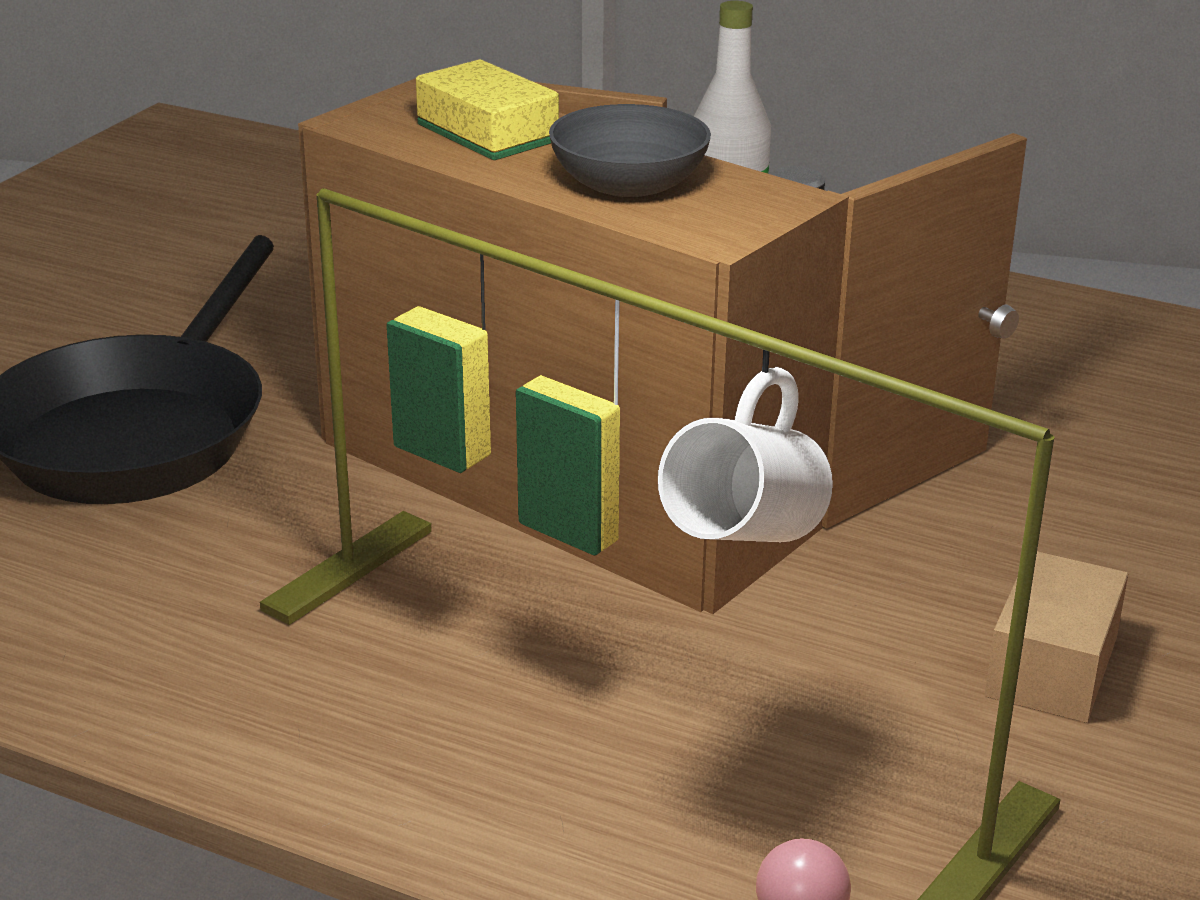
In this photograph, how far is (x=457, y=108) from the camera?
4.768ft

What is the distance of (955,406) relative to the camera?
1.060 meters

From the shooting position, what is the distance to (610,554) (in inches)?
57.89

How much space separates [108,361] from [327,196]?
48.7cm

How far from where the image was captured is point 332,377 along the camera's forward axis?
4.536 ft

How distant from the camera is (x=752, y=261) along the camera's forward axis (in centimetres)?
130.6

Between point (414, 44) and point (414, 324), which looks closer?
point (414, 324)

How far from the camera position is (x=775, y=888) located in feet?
3.676

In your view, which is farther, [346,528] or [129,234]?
[129,234]

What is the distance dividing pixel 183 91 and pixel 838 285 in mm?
2837

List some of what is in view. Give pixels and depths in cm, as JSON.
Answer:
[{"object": "pan", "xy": [132, 407], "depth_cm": 168.6}]

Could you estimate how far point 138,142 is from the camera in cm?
223.8

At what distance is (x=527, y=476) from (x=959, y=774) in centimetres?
35.2

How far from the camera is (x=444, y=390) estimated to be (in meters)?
1.273

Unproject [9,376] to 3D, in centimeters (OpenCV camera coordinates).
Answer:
(-51.3, -6.4, 165.4)

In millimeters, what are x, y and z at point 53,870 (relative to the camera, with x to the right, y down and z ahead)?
(-647, 498, 2252)

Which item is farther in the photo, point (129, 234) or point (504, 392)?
point (129, 234)

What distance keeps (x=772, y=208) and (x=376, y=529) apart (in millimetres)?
406
